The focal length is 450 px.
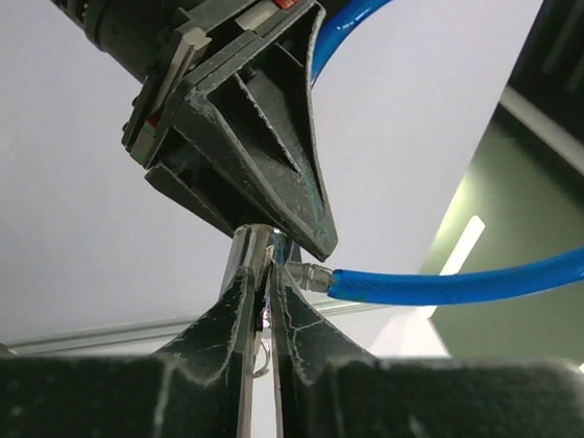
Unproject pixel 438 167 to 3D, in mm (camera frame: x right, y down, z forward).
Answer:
(255, -90, 804)

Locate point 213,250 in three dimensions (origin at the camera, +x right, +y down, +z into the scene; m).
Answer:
(-0.141, 0.057, 0.797)

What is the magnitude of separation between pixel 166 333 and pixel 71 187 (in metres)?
0.377

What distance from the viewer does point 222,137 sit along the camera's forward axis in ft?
0.533

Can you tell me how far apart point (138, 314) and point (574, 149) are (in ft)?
6.844

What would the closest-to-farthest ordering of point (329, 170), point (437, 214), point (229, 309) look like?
1. point (229, 309)
2. point (329, 170)
3. point (437, 214)

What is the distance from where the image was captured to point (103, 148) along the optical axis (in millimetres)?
611

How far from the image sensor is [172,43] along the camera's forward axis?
0.517ft

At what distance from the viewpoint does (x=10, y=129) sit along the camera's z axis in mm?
559

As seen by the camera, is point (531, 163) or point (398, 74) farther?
point (531, 163)

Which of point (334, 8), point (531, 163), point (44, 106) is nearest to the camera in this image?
point (334, 8)

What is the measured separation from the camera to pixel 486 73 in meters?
0.696

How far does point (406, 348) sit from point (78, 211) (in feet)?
2.277

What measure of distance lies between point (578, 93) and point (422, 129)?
1.925 meters

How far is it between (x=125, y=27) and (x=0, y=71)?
439mm

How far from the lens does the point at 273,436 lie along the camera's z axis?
78.1 centimetres

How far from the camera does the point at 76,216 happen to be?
67.3 centimetres

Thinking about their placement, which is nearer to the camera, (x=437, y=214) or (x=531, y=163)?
(x=437, y=214)

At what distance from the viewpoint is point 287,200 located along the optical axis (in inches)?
7.08

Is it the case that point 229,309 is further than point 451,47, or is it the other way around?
point 451,47

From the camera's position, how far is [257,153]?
7.08 inches

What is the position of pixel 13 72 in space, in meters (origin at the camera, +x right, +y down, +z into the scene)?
(-0.331, -0.174, 0.515)

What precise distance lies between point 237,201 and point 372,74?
503 mm
